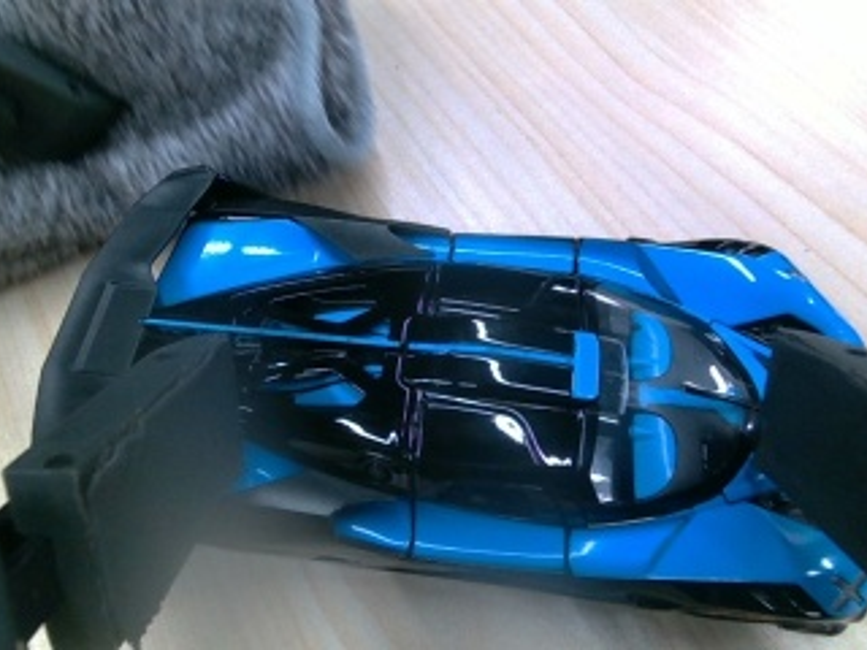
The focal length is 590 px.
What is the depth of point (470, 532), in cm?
9.1
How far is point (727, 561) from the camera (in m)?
0.088
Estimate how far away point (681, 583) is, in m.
0.087
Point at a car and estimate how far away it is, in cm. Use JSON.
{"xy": [502, 385], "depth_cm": 9.2}
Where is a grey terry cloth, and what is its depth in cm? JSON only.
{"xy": [234, 74], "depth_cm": 12.9}
